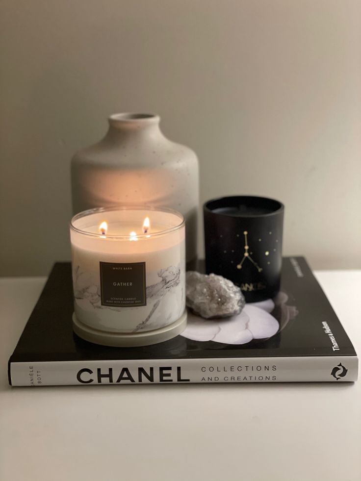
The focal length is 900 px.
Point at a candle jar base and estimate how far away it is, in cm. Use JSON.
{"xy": [129, 336], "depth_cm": 77.9}
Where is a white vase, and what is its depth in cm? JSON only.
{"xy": [138, 172], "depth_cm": 86.5}
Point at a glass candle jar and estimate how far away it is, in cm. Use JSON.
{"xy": [128, 275], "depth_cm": 76.4}
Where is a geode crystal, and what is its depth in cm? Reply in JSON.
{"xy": [213, 295], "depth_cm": 82.6}
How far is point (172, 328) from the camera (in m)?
0.794
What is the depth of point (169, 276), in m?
0.782
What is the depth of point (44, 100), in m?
0.975
